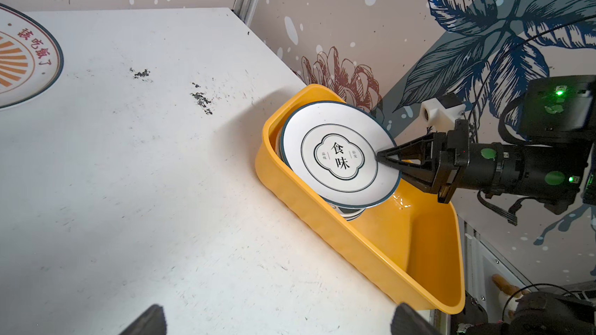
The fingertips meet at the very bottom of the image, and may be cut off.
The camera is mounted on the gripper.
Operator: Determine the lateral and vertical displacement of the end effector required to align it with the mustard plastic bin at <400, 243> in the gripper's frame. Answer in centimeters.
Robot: Go 22.6 centimeters right and 20.3 centimeters down.
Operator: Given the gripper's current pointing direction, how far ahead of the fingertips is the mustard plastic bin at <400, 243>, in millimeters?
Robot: Close to 272 millimeters.
